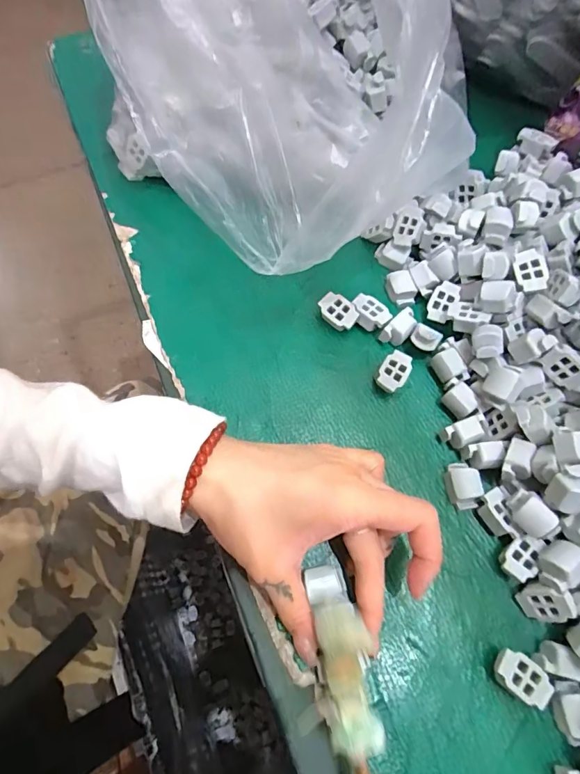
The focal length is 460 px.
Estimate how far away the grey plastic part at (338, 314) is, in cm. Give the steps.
Edge pixels: (323, 296), (353, 326)
Physical size ≈ 2.9 cm
Size in pixels = √((353 - 323)² + (326 - 296)²) = 42 px
Distance = focal length · physical size / size in pixels = 460 · 2.9 / 42 = 31.8 cm
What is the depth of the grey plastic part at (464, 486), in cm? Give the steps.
Edge pixels: (463, 463), (463, 510)
Physical size ≈ 2.8 cm
Size in pixels = 510 - 463 = 47 px
Distance = focal length · physical size / size in pixels = 460 · 2.8 / 47 = 27.4 cm
